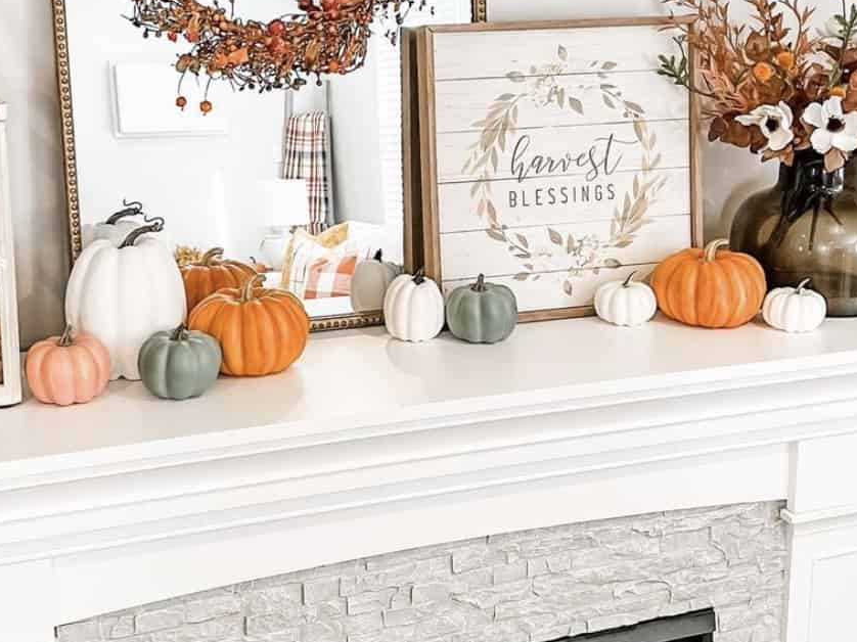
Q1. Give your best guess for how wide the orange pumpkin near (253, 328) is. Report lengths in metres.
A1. 0.14 m

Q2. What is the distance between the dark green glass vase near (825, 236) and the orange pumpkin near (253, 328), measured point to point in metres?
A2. 0.78 m

